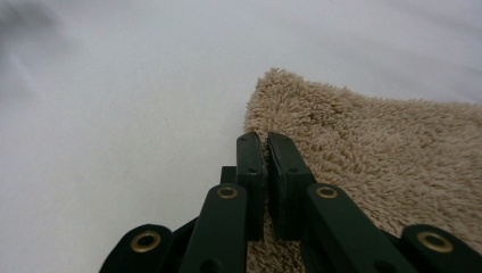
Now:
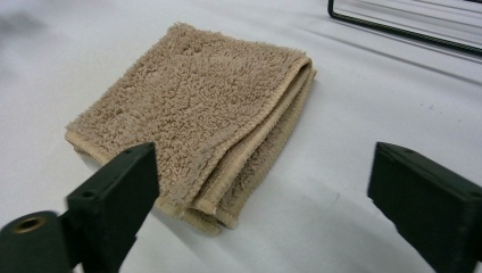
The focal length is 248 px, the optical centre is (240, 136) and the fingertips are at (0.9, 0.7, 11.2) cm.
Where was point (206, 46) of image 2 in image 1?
[341, 117]
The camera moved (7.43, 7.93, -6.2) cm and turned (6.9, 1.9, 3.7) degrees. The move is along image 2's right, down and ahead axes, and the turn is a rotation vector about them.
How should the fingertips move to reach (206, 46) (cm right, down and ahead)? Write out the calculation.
In image 1: (341, 117)
Lens distortion: small
Corrected for the turn = (341, 117) rotated by (-6.9, -1.9, -3.7) degrees = (331, 141)
Shift in x = 331 - 206 = 125 px
Pixels from centre = 331 - 240 = 91 px
Depth = (focal length * move right - pixels from centre * move ahead) / shift = (248 * 7.43 - 91 * (-6.2)) / 125 = (1842.64 - (-564.2)) / 125 = 2406.84 / 125 = 19.3 cm
Right of the camera = (x - centre x) * depth / focal length = (206 - 240) * 19.3 / 248 = -2.6 cm
Down from the camera = (y - centre y) * depth / focal length = (46 - 136) * 19.3 / 248 = -7.0 cm
Offset = (right, down, depth) - fingertips = (-2.6, -7.0, 19.3) - (0.9, 0.7, 11.2) = (-3.5, -7.7, 8.1) cm
Would the fingertips close on that exact spot? no
